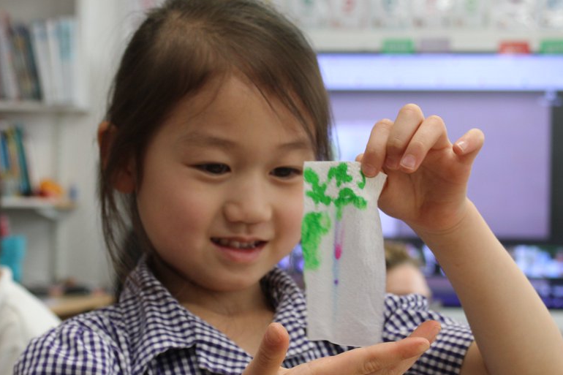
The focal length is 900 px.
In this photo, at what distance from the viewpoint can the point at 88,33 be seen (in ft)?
12.7

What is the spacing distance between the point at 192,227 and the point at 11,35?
3.11 m

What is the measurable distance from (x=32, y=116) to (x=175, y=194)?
3.23 metres

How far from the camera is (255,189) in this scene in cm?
83

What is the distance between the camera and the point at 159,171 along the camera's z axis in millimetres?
865

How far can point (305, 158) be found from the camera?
88cm

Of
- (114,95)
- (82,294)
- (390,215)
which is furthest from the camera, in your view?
(82,294)

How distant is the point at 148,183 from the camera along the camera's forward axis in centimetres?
88

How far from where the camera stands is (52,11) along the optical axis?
12.9ft

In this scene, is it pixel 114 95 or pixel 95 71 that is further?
pixel 95 71

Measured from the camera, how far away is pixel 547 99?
12.2 ft

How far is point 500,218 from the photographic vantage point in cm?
376

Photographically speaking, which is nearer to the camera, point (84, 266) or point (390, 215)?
point (390, 215)

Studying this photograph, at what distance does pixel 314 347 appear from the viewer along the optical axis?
90cm

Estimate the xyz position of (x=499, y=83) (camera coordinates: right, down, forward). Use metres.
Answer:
(0.90, -0.43, 3.75)

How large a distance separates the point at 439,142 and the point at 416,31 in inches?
125

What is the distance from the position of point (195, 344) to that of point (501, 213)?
10.1ft

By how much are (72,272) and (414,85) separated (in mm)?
1678

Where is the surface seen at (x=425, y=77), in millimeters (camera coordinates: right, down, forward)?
(598, -458, 3771)

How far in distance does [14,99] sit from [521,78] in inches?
82.4

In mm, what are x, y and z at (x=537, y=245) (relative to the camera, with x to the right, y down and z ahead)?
(1056, 242, 3751)

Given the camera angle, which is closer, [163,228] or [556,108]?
[163,228]

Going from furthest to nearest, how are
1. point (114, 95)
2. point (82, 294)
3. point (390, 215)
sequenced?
1. point (82, 294)
2. point (114, 95)
3. point (390, 215)
